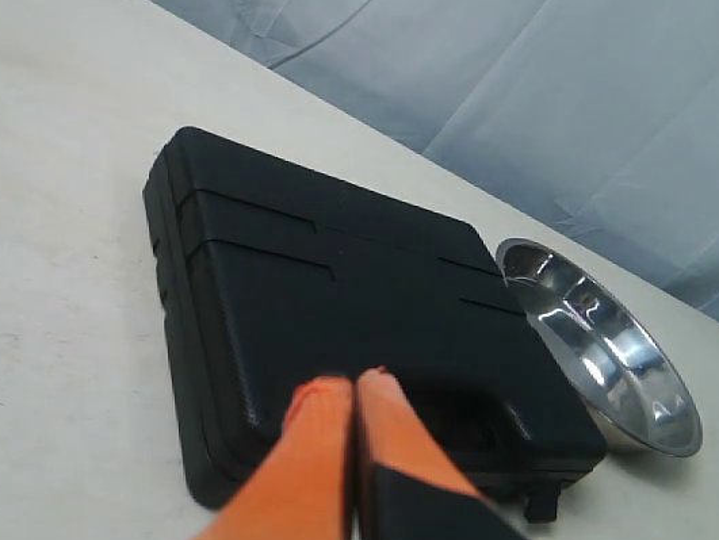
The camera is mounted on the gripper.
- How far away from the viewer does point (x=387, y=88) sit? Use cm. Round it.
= 80
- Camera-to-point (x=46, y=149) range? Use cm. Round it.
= 39
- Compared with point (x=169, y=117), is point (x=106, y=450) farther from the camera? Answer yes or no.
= no
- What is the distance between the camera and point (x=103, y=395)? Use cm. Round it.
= 30
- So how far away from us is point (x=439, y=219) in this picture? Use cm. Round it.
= 51
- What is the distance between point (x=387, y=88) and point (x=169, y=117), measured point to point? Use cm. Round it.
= 36
